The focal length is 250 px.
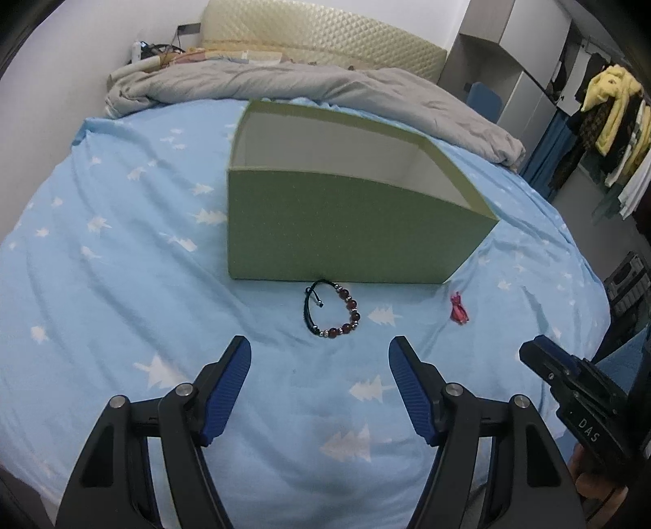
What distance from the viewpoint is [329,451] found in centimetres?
14.4

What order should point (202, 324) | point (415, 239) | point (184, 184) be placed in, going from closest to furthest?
point (202, 324) → point (415, 239) → point (184, 184)

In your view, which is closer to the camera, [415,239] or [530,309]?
[415,239]

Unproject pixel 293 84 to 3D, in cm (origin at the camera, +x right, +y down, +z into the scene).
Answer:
(-7.4, -52.4, 54.9)

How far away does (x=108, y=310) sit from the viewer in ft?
0.523

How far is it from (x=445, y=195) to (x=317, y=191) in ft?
0.652

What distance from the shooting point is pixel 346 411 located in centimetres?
16.6

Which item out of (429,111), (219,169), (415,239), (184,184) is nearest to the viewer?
(415,239)

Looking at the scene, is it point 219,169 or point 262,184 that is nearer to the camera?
point 262,184

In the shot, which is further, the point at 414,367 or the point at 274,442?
the point at 274,442

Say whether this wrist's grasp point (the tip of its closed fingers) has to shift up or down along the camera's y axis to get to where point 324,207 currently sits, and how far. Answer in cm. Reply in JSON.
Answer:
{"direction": "up", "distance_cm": 8.0}

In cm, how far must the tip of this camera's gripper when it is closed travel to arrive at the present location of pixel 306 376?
6.6

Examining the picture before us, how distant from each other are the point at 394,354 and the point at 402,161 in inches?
12.15

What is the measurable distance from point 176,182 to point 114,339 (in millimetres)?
219

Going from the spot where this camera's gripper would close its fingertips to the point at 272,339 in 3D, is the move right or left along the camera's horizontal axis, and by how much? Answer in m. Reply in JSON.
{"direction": "left", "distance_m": 0.038}

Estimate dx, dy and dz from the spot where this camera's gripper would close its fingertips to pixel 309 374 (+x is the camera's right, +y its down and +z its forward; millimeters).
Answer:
(-8, 42, 51)

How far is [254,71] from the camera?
1.706 ft

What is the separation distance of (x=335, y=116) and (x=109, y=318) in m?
0.325

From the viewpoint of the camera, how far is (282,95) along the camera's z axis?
56.1 cm

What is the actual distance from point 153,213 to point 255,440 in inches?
10.19

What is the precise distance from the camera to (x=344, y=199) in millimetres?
167

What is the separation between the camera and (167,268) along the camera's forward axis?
0.668 feet

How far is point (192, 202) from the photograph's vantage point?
0.263 meters

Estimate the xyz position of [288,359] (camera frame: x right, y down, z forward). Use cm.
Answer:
(-2.4, 6.6, 18.6)

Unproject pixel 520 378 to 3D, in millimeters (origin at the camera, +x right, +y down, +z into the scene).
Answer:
(240, 125, 209)

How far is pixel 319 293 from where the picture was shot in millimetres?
226

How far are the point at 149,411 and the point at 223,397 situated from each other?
0.097 ft
